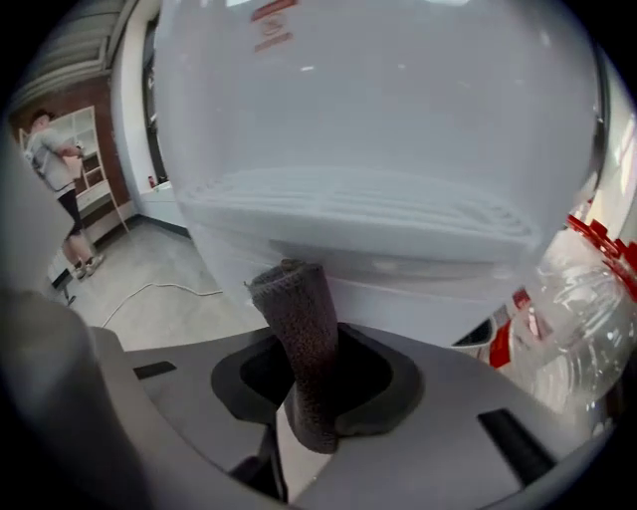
1. Please give distance of the surface at (219, 295) from the surface at (298, 312). Report lengths in mm. Answer in JSON.
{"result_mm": 644}
2. How far off is the surface at (219, 295) from whoever took this picture? Report lengths in mm. Answer in JSON.
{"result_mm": 546}
3. Range to the surface at (299, 361)? Report lengths in mm. Answer in JSON.
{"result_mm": 72}
